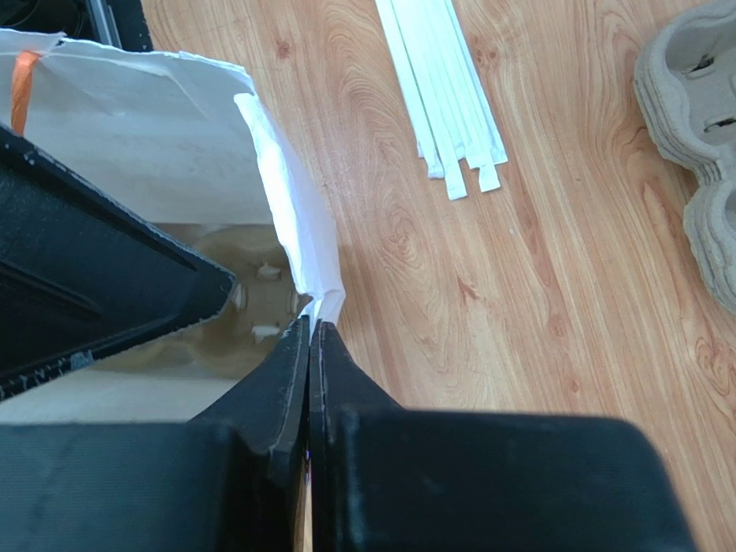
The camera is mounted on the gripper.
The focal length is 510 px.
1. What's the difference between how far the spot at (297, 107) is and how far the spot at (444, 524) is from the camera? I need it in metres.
0.412 m
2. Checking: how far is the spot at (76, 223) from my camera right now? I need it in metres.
0.103 m
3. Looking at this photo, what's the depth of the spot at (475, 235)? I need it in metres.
0.431 m
